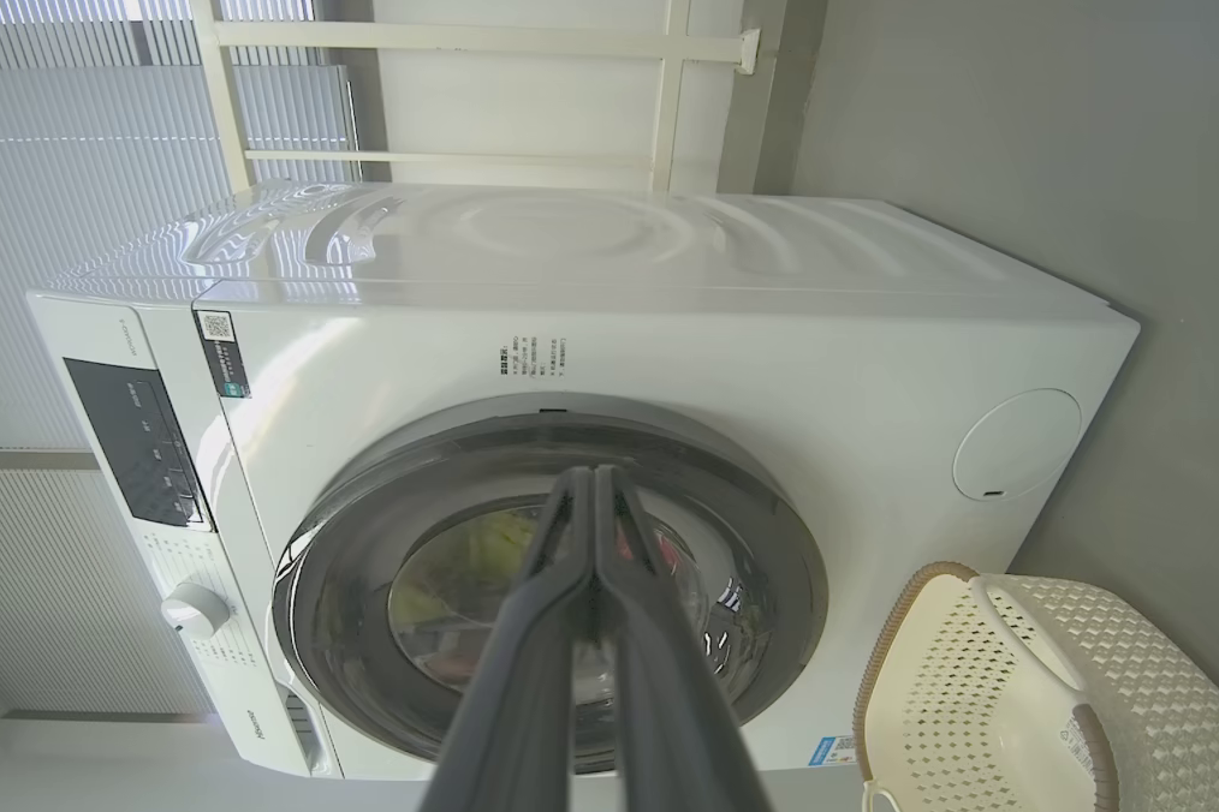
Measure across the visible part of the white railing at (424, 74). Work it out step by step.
True size ≈ 76.3 cm
Opposite edges: (204, 74), (682, 74)
Apparent size = 682 − 204 = 478 px
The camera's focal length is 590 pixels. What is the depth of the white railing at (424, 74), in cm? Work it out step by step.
Depth = focal length × true size / apparent size = 590 × 76.3 / 478 = 94.2 cm
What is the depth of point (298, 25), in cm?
89.7
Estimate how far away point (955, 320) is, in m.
0.378
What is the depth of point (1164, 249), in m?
0.401
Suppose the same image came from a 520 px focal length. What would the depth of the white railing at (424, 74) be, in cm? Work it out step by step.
Depth = focal length × true size / apparent size = 520 × 76.3 / 478 = 83.0 cm
